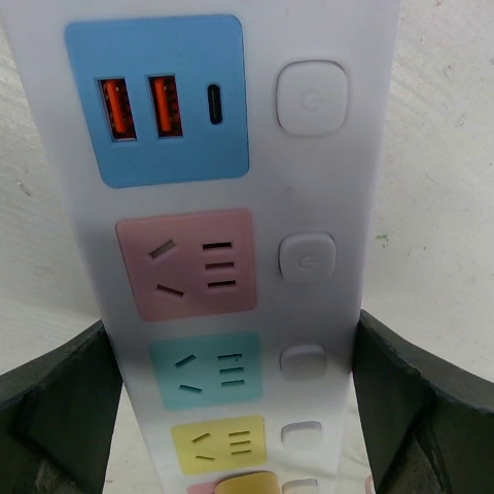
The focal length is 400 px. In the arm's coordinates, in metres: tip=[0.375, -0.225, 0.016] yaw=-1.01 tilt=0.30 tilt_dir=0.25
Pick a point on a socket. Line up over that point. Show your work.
Socket: pixel (341, 175)
Spot straight below the gripper: (242, 316)
Gap right in the image ~ 0.024 m
Gap up in the image ~ 0.063 m
Image right, in the arm's axes = (cos(yaw), sin(yaw)) = (cos(-1.01), sin(-1.01)) = (0.532, -0.847)
Image up, in the arm's axes = (-sin(yaw), cos(yaw)) = (0.847, 0.532)
Move = gap right * image right + gap up * image up = 0.024 * (0.532, -0.847) + 0.063 * (0.847, 0.532) = (0.066, 0.013) m
Target = tip + move = (0.375, -0.225) + (0.066, 0.013) = (0.441, -0.212) m
Distance to move = sqrt(0.066**2 + 0.013**2) = 0.067 m
Lined up already (within 0.02 m)? 0.067 >= 0.02, so no
